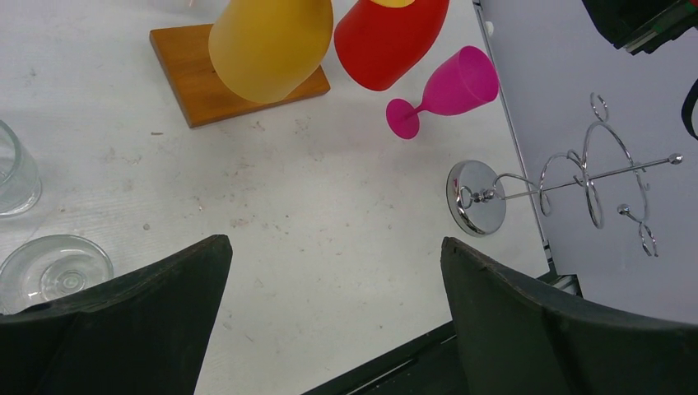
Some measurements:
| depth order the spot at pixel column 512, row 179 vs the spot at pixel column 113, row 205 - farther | spot at pixel column 512, row 179 |
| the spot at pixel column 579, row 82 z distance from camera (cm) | 74 |
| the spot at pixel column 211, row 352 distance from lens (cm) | 40 |
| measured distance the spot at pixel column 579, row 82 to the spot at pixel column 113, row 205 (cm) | 86 |
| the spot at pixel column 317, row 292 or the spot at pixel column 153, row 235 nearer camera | spot at pixel column 153, row 235 |
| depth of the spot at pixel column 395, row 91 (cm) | 63 |
